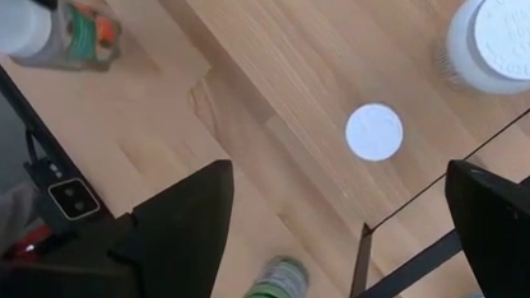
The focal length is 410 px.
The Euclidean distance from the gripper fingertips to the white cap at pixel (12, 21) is 30.5 cm.
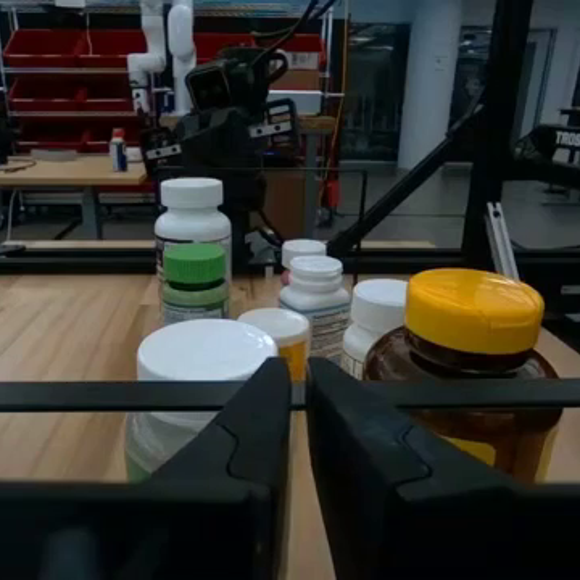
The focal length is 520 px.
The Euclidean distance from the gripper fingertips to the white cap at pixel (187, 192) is 33.5 cm.
